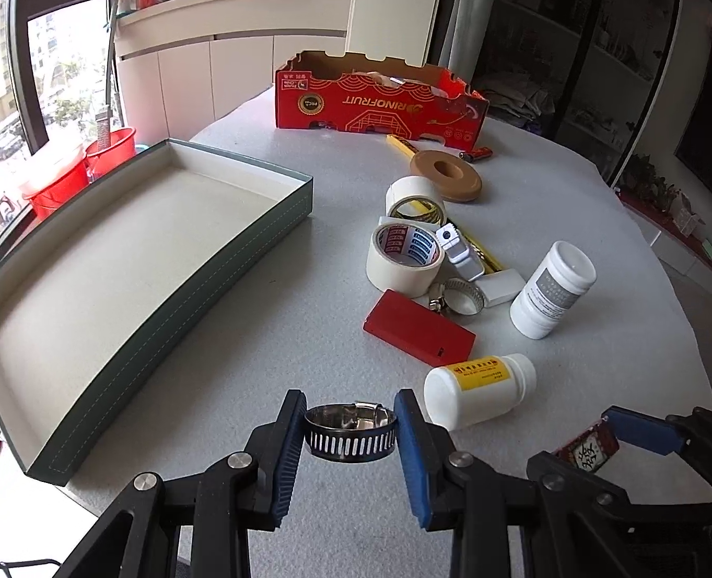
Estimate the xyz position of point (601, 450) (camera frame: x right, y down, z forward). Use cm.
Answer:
(13.3, 8.2, 11.8)

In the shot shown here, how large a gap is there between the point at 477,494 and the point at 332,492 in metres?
0.102

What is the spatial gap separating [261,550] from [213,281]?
6.18 inches

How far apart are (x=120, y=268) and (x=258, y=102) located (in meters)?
0.429

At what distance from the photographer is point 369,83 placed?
1.174ft

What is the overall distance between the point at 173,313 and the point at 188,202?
5.90 inches

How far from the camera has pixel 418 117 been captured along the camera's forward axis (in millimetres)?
397

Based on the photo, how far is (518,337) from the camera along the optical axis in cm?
21.5

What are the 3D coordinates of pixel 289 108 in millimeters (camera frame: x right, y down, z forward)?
(-88, -249, 384)

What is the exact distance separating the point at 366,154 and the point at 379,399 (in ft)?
0.991

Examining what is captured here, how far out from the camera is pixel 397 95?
1.216ft

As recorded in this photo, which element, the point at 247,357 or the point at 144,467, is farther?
the point at 247,357

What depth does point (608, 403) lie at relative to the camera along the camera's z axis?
0.606 feet

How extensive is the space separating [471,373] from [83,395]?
0.199 metres

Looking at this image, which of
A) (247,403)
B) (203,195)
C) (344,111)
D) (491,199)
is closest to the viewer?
(247,403)

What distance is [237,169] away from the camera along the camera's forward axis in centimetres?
27.7

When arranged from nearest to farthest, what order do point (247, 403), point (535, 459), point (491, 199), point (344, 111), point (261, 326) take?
point (535, 459) → point (247, 403) → point (261, 326) → point (491, 199) → point (344, 111)

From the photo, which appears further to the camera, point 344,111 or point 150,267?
point 344,111

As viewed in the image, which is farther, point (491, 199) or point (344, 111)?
point (344, 111)

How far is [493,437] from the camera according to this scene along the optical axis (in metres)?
0.164

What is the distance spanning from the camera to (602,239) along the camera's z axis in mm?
347

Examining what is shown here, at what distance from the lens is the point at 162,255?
0.717 ft

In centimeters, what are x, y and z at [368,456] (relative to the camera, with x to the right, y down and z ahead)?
(0.4, 5.4, 9.5)
